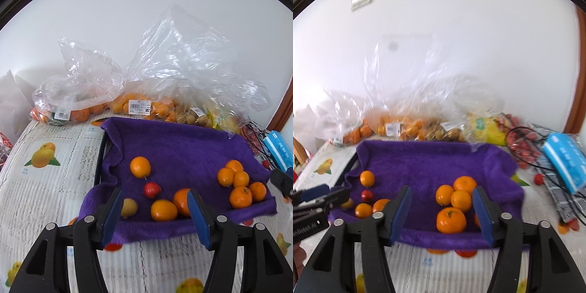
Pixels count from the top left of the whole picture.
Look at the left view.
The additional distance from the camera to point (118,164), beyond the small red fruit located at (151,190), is 45 mm.
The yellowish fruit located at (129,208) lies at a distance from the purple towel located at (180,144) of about 183 mm.
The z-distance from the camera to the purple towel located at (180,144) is 295 mm.
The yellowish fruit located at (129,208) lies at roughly 164 mm from the camera.
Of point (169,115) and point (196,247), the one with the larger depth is point (169,115).
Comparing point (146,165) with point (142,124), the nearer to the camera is point (146,165).
